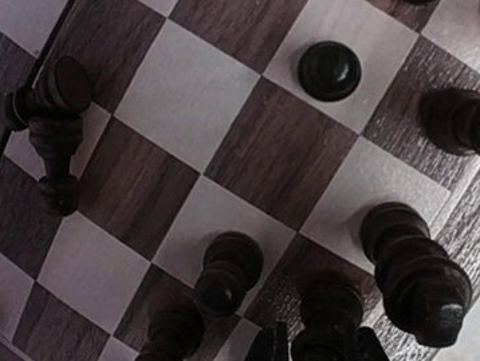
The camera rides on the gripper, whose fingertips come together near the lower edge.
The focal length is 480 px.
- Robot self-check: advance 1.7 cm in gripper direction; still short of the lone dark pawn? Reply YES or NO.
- YES.
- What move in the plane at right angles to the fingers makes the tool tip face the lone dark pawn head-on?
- Right by 0.4 cm, up by 4.7 cm.
